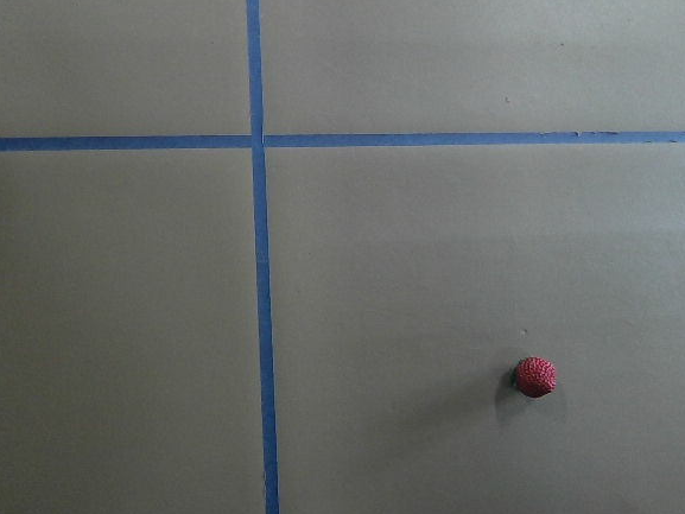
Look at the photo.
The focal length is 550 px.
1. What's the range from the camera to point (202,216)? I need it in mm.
419
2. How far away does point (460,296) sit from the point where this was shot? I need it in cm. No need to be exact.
44
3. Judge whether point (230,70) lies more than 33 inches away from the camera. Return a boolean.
False
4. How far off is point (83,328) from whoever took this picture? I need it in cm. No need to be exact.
40
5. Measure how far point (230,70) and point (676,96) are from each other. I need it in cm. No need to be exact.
38
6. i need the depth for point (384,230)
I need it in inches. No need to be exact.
17
